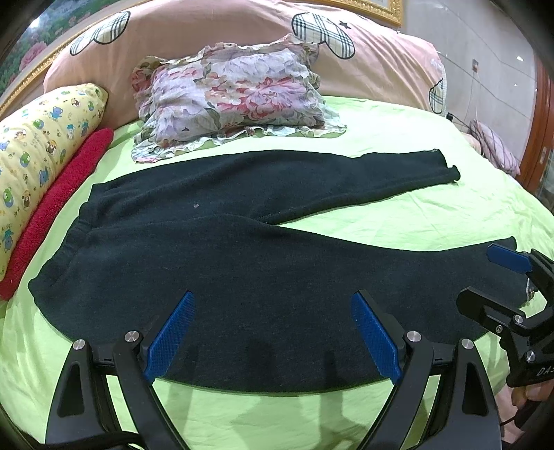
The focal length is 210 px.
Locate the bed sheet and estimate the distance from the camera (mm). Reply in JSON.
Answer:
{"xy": [398, 221], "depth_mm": 256}

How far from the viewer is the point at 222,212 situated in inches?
10.23

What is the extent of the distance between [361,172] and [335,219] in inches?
4.95

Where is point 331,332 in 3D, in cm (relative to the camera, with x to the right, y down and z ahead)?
(4.9, 8.2, 15.9)

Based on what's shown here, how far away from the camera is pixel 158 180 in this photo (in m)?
0.307

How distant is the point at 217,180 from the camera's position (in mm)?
307

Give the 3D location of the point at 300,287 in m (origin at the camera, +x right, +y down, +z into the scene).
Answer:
(0.026, 0.049, 0.189)

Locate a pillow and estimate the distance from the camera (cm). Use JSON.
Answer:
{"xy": [228, 93], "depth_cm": 38.6}

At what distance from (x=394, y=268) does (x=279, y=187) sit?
0.185m

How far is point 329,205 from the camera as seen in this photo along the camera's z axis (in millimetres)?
275

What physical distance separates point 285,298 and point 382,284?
0.096 metres

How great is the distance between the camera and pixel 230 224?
0.788ft

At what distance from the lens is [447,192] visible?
29.3 centimetres

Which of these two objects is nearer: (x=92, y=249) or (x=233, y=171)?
(x=92, y=249)

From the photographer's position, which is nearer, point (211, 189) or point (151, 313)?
point (151, 313)

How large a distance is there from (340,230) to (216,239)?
0.476 feet

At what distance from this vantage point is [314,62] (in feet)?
1.507

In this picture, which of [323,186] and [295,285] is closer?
[295,285]

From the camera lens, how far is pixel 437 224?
0.807 ft
